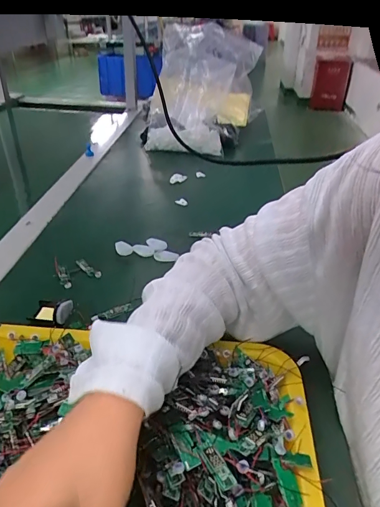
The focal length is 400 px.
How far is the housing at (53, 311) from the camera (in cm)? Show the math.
Endpoints: (28, 318), (68, 318)
True size ≈ 4.6 cm
Size in the image = 68 - 28 = 40 px
Distance = focal length × true size / size in the image = 400 × 4.6 / 40 = 46.0 cm
